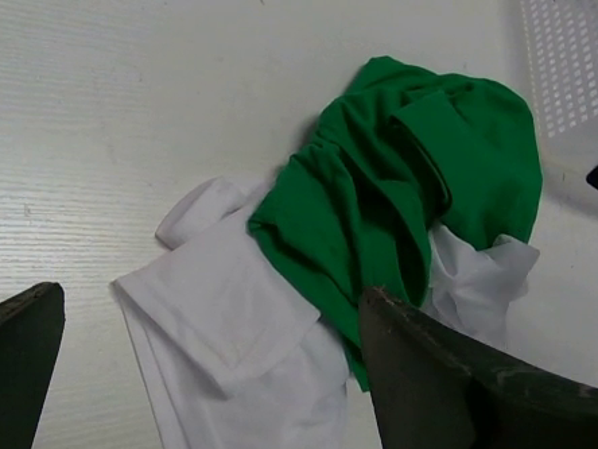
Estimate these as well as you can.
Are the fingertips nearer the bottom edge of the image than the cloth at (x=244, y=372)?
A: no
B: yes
A
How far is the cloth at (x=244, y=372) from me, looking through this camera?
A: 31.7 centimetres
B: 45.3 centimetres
A
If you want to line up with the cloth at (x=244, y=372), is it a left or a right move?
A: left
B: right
B
